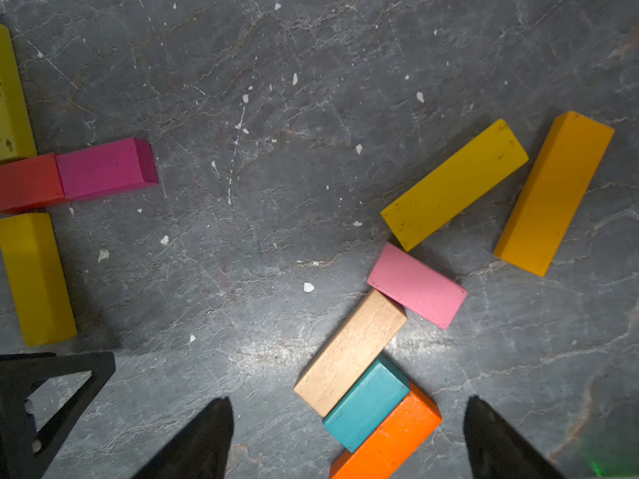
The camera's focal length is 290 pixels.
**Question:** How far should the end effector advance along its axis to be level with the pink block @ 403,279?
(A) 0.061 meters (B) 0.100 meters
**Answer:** B

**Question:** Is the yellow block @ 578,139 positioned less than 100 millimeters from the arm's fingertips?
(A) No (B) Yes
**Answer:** A

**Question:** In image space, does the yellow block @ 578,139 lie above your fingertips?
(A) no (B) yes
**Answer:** B

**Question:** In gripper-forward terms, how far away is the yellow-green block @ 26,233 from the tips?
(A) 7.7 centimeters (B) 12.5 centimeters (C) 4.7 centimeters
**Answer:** B

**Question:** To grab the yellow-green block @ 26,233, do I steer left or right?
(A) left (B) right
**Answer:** A

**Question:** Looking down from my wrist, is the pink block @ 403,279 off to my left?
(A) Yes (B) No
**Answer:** B

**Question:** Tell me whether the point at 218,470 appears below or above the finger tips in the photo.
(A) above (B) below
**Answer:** B

